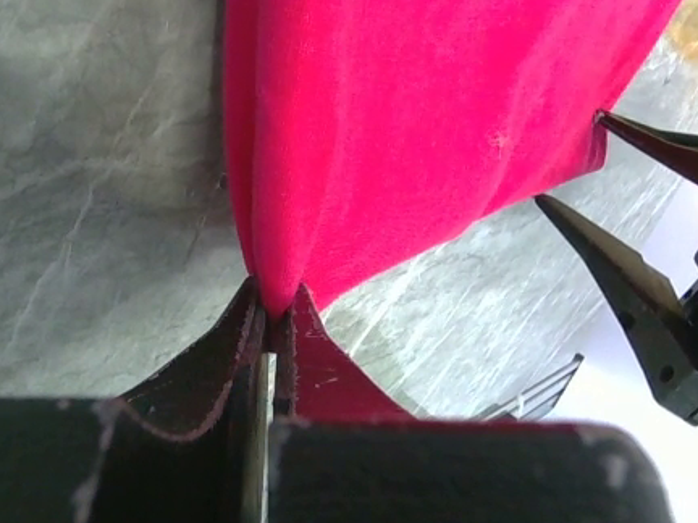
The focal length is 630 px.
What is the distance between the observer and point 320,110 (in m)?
0.138

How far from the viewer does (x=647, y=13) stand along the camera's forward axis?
0.274 metres

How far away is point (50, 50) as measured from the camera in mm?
104

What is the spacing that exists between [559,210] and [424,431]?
0.976 ft

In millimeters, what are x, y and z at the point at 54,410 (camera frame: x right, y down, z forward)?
(-16, 8, 33)

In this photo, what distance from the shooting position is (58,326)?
0.140m

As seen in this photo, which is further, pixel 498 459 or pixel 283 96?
pixel 283 96

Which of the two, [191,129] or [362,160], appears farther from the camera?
[362,160]

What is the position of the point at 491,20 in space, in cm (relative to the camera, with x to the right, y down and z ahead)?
(4.3, -7.3, 19.0)

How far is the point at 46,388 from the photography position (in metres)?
0.147

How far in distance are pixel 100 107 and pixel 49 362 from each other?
64mm

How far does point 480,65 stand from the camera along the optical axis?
0.651 feet

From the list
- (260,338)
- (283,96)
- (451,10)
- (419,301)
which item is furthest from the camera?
(419,301)

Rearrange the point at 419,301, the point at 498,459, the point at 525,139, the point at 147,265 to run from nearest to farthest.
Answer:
the point at 498,459 < the point at 147,265 < the point at 525,139 < the point at 419,301

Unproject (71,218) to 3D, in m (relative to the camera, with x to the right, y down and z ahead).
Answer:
(-0.057, -0.009, 0.126)

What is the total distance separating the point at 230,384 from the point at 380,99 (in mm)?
108

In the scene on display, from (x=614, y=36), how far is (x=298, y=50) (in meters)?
0.189

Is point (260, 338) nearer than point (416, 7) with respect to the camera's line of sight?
Yes

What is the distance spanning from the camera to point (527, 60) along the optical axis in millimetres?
215

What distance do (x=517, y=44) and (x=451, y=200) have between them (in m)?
0.057

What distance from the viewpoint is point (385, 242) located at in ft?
0.685

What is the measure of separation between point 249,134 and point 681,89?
0.393 m

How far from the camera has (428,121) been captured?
0.637 feet
